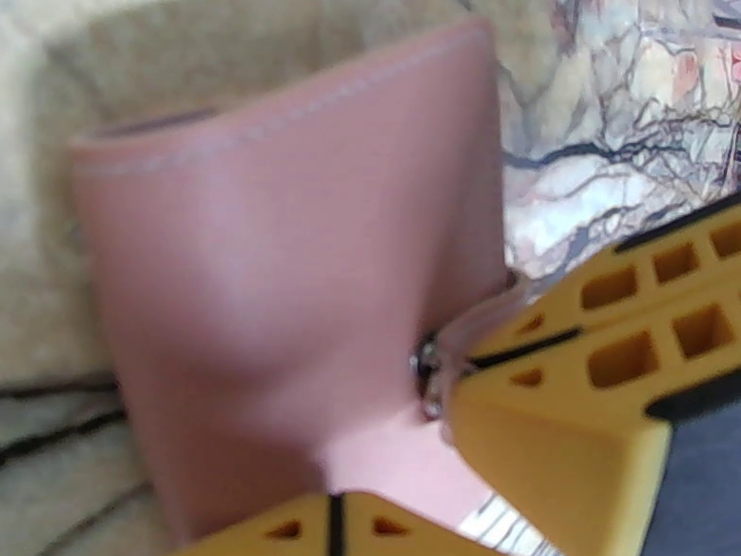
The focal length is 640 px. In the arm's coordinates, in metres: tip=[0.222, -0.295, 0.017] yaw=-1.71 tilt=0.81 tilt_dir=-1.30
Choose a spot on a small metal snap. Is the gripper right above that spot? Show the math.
Small metal snap: at (430, 382)
Spot straight below the gripper: (255, 465)
Gap right in the image ≈ 0.025 m
Gap up in the image ≈ 0.013 m
Image right, in the arm's axes = (cos(yaw), sin(yaw)) = (cos(-1.71), sin(-1.71)) = (-0.139, -0.990)
Image up, in the arm's axes = (-sin(yaw), cos(yaw)) = (0.990, -0.139)
Move = gap right × image right + gap up × image up = 0.025 × (-0.139, -0.990) + 0.013 × (0.990, -0.139) = (0.009, -0.027) m
Goal = tip + move = (0.222, -0.295) + (0.009, -0.027) = (0.231, -0.322) m
Length of the move = √(0.009² + (-0.027)²) = 0.028 m
Lined up (within 0.02 m)? 0.028 ≥ 0.02, so no
